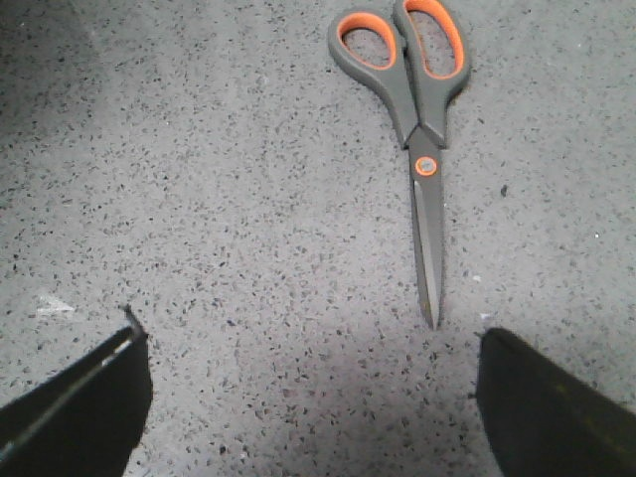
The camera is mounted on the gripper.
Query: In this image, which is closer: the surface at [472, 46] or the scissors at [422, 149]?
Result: scissors at [422, 149]
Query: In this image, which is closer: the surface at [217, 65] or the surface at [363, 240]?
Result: surface at [363, 240]
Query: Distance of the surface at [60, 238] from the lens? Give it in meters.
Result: 0.230
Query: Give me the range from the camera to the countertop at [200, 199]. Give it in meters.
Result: 0.242
